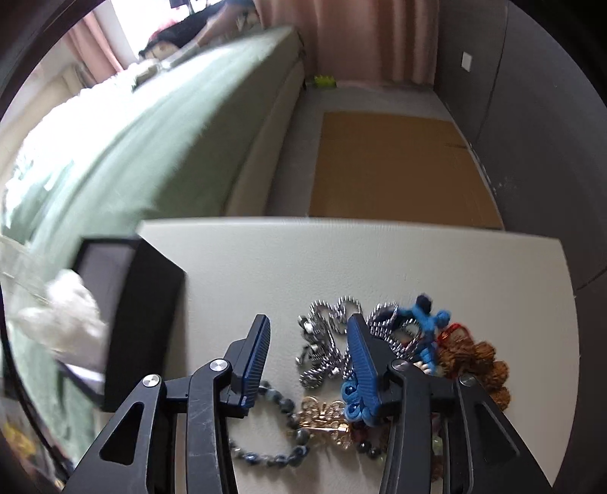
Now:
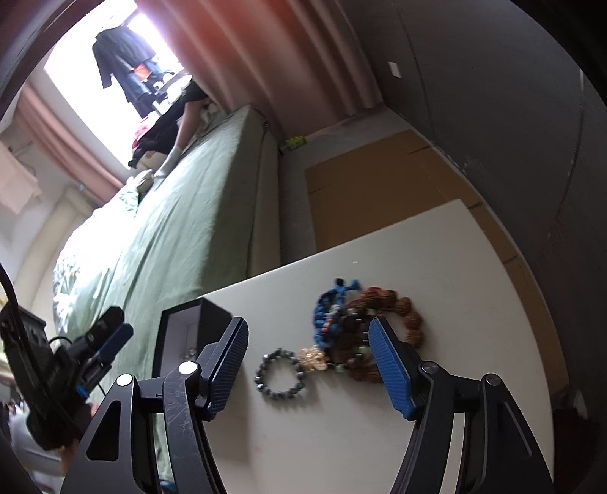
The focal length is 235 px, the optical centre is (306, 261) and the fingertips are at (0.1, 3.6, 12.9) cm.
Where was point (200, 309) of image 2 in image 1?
[133, 253]
